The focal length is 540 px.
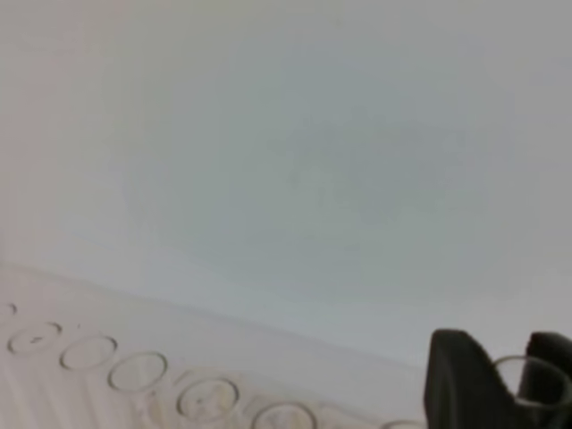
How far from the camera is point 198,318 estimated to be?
16.26 inches

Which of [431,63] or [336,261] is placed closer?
[431,63]

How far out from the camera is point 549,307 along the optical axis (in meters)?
0.330

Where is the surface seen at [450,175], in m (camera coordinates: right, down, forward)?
(0.103, -0.032, 0.321)

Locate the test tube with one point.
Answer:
(533,381)

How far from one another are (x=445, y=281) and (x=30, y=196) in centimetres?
33.9

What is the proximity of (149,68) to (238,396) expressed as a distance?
8.75 inches

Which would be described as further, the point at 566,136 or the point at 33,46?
the point at 33,46

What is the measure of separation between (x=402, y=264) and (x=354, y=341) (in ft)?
0.230

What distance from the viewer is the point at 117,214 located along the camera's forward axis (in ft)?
1.422

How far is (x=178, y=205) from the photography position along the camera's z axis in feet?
1.337

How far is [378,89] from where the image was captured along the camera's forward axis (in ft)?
1.042

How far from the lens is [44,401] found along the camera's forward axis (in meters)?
0.327

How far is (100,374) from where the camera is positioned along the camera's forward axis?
13.76 inches

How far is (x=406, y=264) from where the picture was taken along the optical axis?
0.355 metres

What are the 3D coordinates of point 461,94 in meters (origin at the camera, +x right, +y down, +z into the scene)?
(0.102, -0.075, 0.301)

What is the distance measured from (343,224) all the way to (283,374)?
0.106 meters
